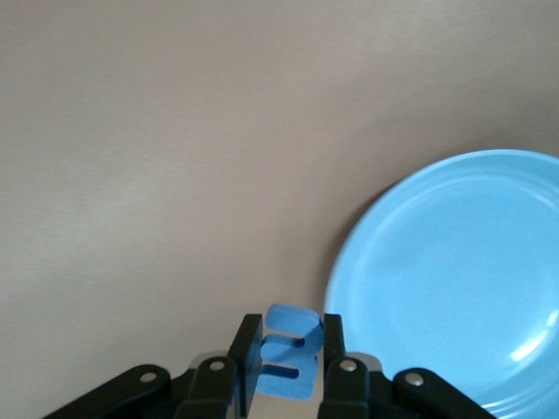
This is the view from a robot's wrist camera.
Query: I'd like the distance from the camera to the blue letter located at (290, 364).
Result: The depth is 15.1 centimetres.
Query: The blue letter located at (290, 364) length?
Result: Somewhere around 3.7 centimetres.
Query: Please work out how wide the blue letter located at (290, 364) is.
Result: That'd be about 2.2 centimetres.
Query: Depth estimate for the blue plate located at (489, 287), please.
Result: Roughly 24.6 centimetres from the viewpoint.
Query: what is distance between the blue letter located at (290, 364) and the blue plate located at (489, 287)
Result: About 15.5 centimetres.
